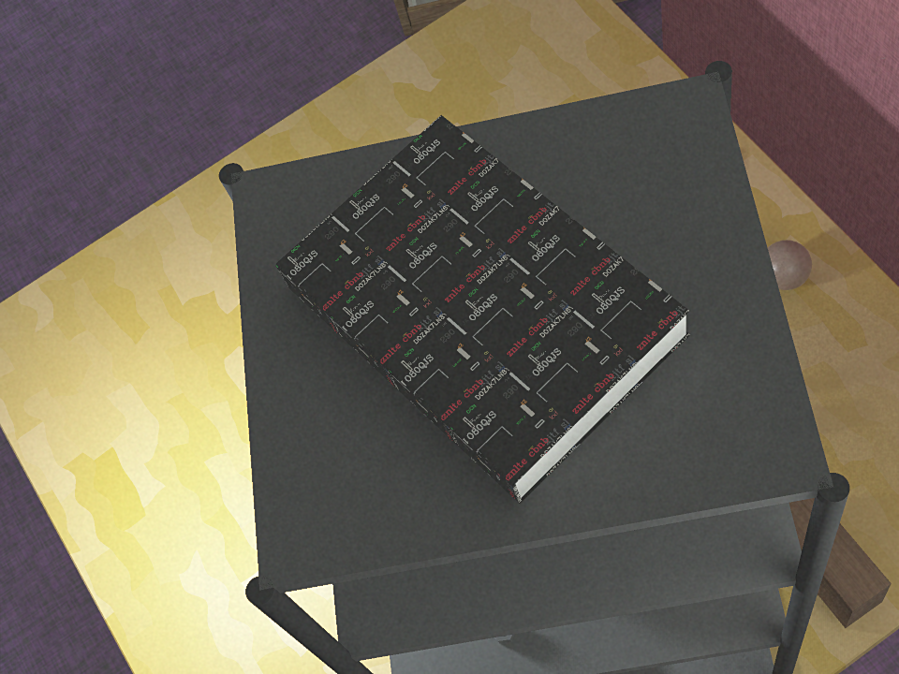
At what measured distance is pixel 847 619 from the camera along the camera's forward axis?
131.8cm

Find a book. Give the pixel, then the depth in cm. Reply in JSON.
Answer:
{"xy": [485, 305], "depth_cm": 83.1}

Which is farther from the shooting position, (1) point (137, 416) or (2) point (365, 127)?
(2) point (365, 127)

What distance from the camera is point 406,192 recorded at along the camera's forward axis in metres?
0.876

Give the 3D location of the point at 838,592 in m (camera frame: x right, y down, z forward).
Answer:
(0.378, 0.248, 1.293)

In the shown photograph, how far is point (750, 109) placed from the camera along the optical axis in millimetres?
2015

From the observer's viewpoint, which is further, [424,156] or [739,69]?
[739,69]

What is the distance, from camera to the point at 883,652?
1976 mm

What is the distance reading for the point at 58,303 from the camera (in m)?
1.678

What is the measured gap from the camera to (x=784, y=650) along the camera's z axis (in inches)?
45.10

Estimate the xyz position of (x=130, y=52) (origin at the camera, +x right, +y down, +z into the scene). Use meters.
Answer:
(-0.650, -0.580, 2.719)

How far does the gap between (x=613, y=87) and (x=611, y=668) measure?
0.797 metres

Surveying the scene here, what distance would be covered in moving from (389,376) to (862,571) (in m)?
0.666

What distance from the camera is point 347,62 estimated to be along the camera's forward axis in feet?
8.578

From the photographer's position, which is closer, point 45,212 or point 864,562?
point 864,562

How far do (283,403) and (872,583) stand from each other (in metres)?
0.699

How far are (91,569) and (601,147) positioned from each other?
88.7 centimetres

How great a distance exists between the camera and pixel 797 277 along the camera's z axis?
147.8 centimetres
